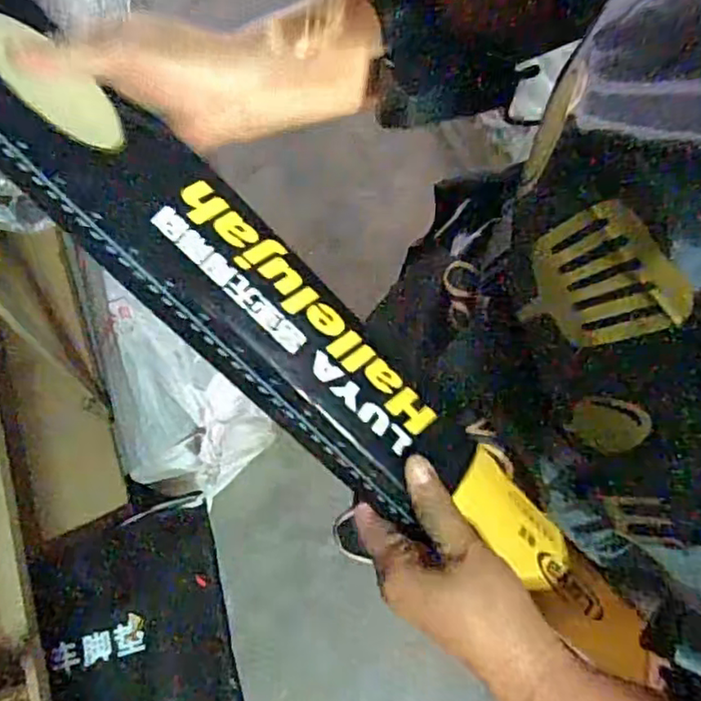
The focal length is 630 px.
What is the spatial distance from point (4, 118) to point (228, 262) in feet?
0.443

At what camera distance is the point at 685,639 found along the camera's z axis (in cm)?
34.2

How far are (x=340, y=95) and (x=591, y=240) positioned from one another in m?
0.156

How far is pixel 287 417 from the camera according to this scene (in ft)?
1.127

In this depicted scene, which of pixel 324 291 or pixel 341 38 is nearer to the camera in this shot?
pixel 341 38

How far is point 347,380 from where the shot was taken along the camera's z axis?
349 mm

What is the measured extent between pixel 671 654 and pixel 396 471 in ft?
0.487

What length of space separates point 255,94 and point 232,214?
6.3 cm

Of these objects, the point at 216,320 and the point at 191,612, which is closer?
the point at 216,320

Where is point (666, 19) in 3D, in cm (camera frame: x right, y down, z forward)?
(10.7, -11.8, 23.4)

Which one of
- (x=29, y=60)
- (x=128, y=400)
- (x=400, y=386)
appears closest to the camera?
(x=29, y=60)

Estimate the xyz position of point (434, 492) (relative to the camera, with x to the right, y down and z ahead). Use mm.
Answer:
(39, 72, 355)

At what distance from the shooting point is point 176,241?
0.315 meters

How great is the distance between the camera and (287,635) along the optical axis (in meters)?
1.125

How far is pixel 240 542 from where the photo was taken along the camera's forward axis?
1.135m

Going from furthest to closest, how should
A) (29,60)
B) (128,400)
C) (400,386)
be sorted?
(128,400)
(400,386)
(29,60)

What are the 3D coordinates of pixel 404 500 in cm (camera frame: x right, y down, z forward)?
(2.4, 7.9, 36.1)

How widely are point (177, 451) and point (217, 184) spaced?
718mm

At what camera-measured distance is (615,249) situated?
24.4 cm

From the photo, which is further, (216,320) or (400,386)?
(400,386)

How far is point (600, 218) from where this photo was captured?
244 mm

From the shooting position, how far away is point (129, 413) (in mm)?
979

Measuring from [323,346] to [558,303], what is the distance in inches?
4.89
